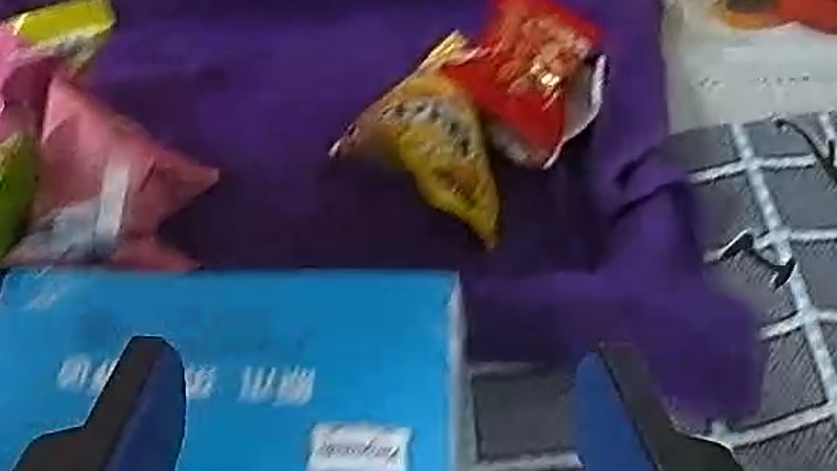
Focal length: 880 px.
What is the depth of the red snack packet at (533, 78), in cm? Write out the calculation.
Real size ≈ 5.6 cm
Endpoints: (478, 40), (589, 117)
Apparent size = √((589 − 478)² + (117 − 40)²) = 135 px
Depth = focal length × real size ÷ apparent size = 880 × 5.6 ÷ 135 = 36.5 cm
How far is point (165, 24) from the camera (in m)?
0.454
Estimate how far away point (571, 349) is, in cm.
28.5
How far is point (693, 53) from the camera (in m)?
0.407
